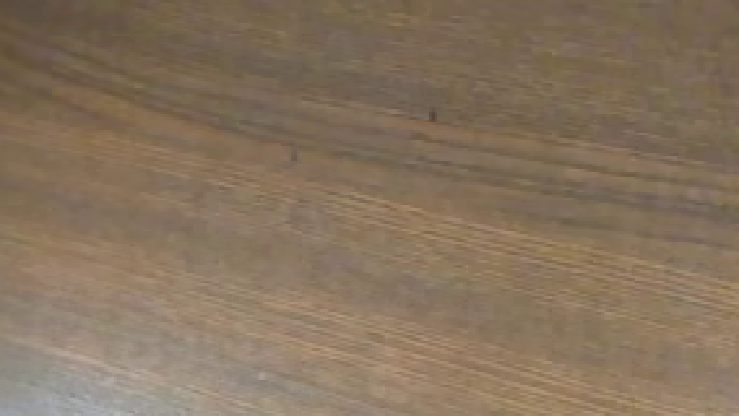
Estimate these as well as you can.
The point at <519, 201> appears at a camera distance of 32.2 cm.
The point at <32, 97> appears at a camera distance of 37.8 cm.
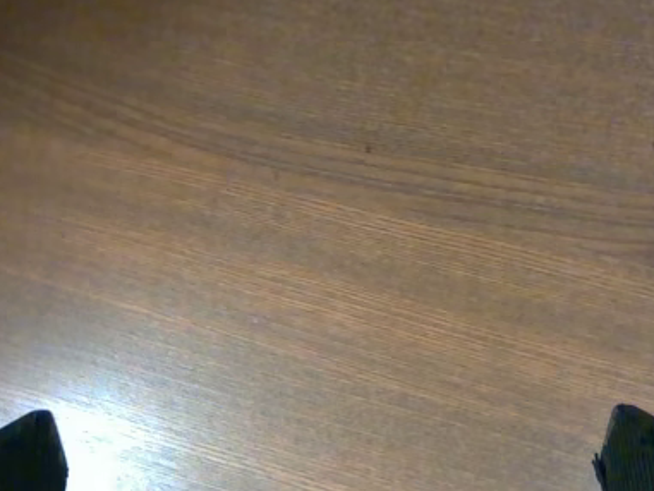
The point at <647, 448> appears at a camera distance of 8.1 cm.
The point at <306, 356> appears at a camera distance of 33.3 cm.
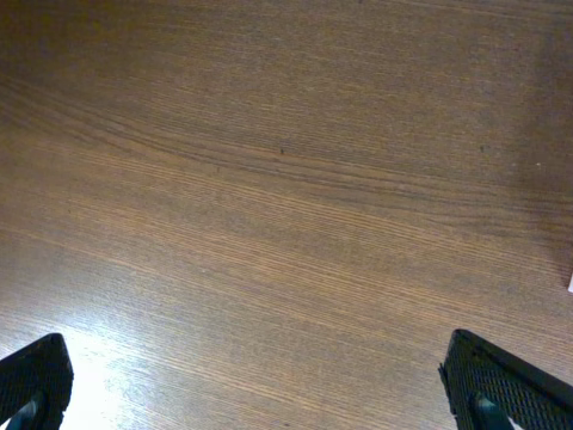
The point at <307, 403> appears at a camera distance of 31.6 cm.
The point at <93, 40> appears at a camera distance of 36.9 cm.
